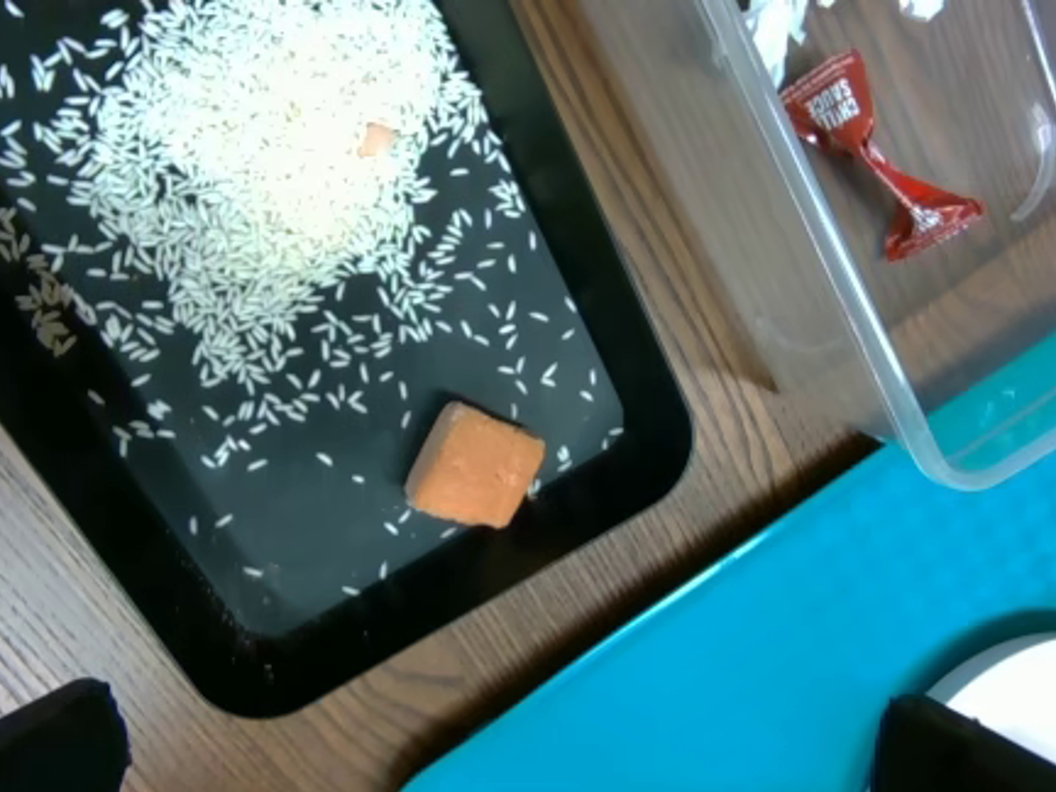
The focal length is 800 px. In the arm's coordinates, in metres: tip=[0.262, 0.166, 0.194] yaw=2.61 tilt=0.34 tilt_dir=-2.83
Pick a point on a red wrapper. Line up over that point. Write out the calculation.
Red wrapper: at (827, 101)
Spot straight below the gripper: (372, 426)
Gap right in the picture ≈ 0.159 m
Gap up in the picture ≈ 0.114 m
Picture right, in the arm's axes = (cos(yaw), sin(yaw)) = (cos(2.61), sin(2.61)) = (-0.862, 0.507)
Picture up, in the arm's axes = (-sin(yaw), cos(yaw)) = (-0.507, -0.862)
Move = gap right × picture right + gap up × picture up = 0.159 × (-0.862, 0.507) + 0.114 × (-0.507, -0.862) = (-0.195, -0.018) m
Goal = tip + move = (0.262, 0.166) + (-0.195, -0.018) = (0.067, 0.148) m
Length of the move = √((-0.195)² + (-0.018)²) = 0.196 m
Already lined up (within 0.02 m)? 0.196 ≥ 0.02, so no
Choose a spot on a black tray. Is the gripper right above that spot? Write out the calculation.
Black tray: at (284, 597)
Spot straight below the gripper: (372, 426)
Gap right in the picture ≈ -0.034 m
Gap up in the picture ≈ -0.063 m
Picture right, in the arm's axes = (cos(yaw), sin(yaw)) = (cos(2.61), sin(2.61)) = (-0.862, 0.507)
Picture up, in the arm's axes = (-sin(yaw), cos(yaw)) = (-0.507, -0.862)
Move = gap right × picture right + gap up × picture up = -0.034 × (-0.862, 0.507) + (-0.063) × (-0.507, -0.862) = (0.061, 0.037) m
Goal = tip + move = (0.262, 0.166) + (0.061, 0.037) = (0.323, 0.203) m
Length of the move = √(0.061² + 0.037²) = 0.071 m
Lined up (within 0.02 m)? 0.071 ≥ 0.02, so no
